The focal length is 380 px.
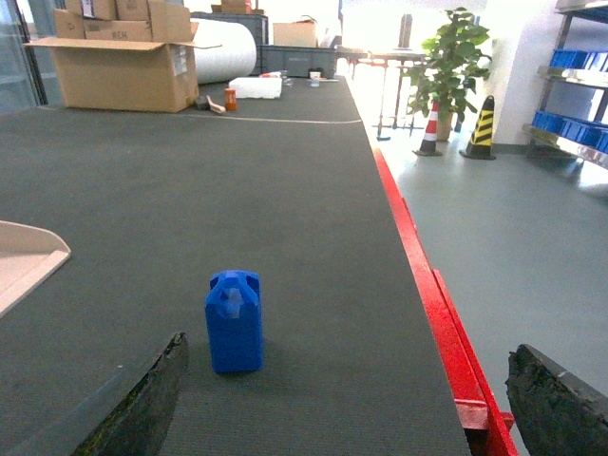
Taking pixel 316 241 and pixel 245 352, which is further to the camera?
pixel 316 241

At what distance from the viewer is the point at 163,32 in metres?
1.377

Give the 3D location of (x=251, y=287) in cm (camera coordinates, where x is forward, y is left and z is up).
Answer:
(34.8, 5.4, -4.5)

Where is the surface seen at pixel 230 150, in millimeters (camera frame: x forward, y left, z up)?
(1043, 220, 242)

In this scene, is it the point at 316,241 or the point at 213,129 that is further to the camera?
the point at 213,129

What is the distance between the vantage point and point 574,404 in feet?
0.245

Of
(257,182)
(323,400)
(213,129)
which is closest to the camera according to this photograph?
(323,400)

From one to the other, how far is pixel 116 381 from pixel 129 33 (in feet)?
5.416

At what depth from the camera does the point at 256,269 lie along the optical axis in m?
0.518

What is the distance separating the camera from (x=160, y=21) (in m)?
1.358

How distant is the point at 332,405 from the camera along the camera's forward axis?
32.7cm

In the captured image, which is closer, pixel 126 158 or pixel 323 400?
pixel 323 400

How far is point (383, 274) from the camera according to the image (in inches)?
20.36

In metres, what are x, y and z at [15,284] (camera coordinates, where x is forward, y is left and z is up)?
(0.456, 0.356, -0.055)

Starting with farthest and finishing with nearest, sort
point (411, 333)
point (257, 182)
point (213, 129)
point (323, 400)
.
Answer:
point (213, 129) → point (257, 182) → point (411, 333) → point (323, 400)

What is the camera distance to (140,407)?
7.6cm

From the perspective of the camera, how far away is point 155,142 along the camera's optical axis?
3.596 feet

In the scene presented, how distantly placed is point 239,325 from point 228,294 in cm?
2.9

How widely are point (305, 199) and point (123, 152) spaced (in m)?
0.553

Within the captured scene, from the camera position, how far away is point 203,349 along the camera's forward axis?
37.9 centimetres

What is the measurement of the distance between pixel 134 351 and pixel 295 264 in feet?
0.770

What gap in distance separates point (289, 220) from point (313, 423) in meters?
0.400

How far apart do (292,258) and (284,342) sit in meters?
0.175
